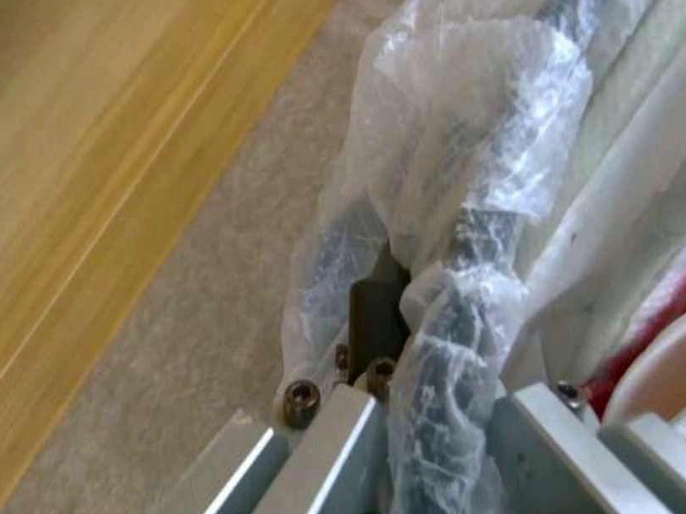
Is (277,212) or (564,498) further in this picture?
(277,212)

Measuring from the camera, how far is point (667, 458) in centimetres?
6.9

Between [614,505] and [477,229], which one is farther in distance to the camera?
[477,229]

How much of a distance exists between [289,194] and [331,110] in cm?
9.0

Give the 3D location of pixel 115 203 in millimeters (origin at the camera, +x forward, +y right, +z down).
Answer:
(356, -193, -34)

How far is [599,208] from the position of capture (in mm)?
119

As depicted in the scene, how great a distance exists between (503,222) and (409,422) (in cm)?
4.2

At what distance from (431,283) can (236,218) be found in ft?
1.205

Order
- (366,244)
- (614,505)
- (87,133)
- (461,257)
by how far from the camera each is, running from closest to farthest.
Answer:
(614,505) < (461,257) < (366,244) < (87,133)

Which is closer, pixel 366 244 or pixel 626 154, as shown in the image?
pixel 626 154

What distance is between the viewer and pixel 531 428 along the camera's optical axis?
0.080 metres

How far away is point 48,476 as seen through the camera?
0.381 metres

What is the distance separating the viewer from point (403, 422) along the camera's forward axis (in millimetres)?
90

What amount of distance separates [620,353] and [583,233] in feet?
0.148

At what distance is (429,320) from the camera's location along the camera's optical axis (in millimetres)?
92

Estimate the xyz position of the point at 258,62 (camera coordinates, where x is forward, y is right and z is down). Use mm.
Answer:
(433, -87, -151)

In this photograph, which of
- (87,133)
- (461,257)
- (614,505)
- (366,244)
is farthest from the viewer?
(87,133)

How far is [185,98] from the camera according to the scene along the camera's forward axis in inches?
14.85

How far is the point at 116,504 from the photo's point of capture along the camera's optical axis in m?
0.373

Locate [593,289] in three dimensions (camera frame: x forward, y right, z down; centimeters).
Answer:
(13.4, 8.5, 0.8)

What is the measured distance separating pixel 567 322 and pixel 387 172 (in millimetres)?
78

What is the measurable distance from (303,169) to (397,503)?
38.2cm

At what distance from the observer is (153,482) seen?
1.233 feet
